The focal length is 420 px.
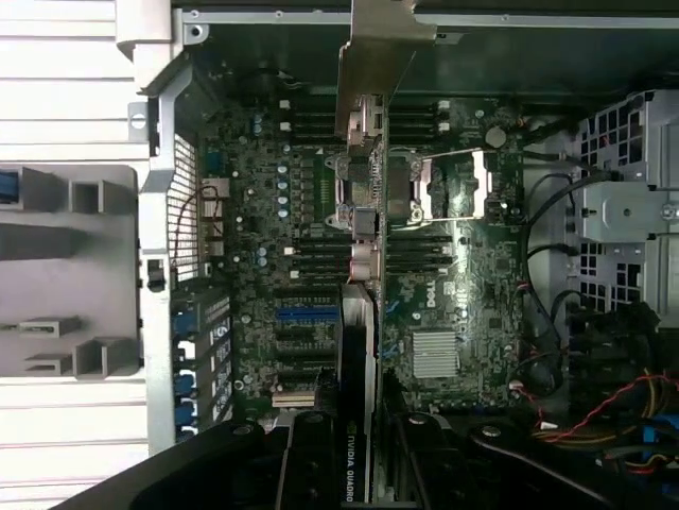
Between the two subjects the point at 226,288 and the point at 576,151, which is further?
the point at 576,151

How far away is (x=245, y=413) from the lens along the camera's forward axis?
406 mm

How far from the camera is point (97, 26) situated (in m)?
0.40

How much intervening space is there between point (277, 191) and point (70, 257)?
21.5cm

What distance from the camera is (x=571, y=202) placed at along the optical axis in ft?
1.37

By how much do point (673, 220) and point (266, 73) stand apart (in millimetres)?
349

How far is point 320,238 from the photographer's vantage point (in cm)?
40.0

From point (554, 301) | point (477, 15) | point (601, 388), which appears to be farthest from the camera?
point (554, 301)

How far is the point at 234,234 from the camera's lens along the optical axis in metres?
0.40

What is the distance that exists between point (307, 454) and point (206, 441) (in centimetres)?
2.3

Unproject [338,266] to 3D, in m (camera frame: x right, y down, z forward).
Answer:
(0.000, 0.006, 0.401)

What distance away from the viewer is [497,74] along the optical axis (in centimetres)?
35.4

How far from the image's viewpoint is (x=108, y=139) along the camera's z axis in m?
0.41

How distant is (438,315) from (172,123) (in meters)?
0.29

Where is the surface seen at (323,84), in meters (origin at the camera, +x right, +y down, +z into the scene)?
(-0.014, -0.159, 0.377)

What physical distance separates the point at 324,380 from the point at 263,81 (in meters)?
0.30

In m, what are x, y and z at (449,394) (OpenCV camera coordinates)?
(0.109, 0.133, 0.412)

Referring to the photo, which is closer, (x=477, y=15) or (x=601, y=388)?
(x=477, y=15)

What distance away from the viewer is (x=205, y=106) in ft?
1.05

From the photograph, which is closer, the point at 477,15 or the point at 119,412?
the point at 477,15

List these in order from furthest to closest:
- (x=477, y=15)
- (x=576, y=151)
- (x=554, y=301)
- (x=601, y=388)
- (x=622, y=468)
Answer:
(x=576, y=151)
(x=554, y=301)
(x=601, y=388)
(x=622, y=468)
(x=477, y=15)

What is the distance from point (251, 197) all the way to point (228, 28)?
6.59 inches

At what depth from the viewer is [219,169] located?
39.0 centimetres
